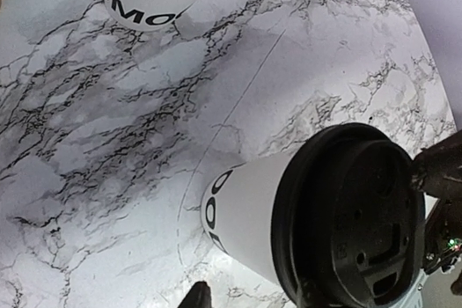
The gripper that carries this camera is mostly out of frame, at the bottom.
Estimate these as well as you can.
Please estimate the fingertips' distance from the black lid. [cm] Number only.
=> 4.1
